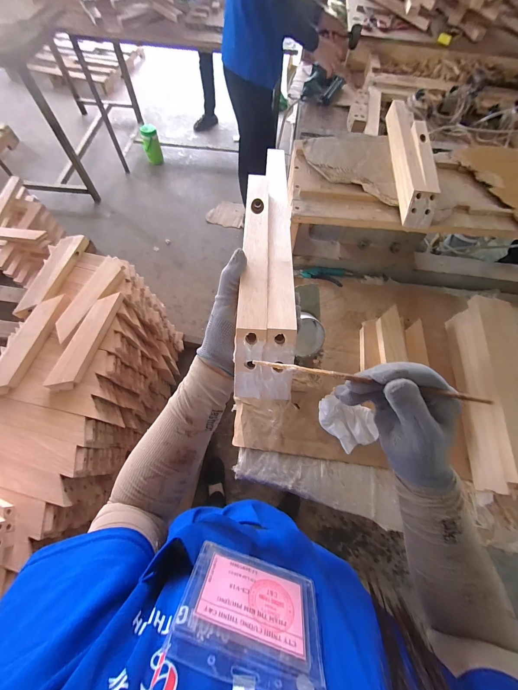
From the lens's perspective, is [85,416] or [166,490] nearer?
[166,490]

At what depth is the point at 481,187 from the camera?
2.219ft

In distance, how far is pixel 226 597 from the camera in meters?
0.192

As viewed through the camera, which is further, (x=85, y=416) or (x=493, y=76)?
(x=493, y=76)

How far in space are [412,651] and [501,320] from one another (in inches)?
30.59

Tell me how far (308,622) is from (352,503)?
484 millimetres

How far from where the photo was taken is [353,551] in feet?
3.982

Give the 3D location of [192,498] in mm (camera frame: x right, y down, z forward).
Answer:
(-283, 648, 1084)

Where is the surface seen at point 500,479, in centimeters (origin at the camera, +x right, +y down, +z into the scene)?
(53.5, 29.8, 56.8)

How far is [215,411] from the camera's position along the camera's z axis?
11.72 inches

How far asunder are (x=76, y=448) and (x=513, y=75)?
2484mm

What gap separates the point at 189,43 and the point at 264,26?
1069mm

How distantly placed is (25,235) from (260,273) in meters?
1.676

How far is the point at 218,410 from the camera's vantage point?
0.299 meters

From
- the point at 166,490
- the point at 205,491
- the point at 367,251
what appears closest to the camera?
the point at 166,490

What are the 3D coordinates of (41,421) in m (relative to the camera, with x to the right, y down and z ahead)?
(-0.535, 0.188, 0.629)

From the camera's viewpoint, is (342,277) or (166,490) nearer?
(166,490)

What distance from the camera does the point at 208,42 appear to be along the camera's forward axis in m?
1.645

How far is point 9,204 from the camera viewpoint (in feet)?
4.809

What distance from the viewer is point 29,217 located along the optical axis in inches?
56.43

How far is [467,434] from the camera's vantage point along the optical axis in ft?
2.107

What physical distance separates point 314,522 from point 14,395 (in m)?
1.270

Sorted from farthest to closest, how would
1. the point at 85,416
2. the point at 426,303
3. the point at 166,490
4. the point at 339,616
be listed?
the point at 426,303 > the point at 85,416 > the point at 166,490 > the point at 339,616
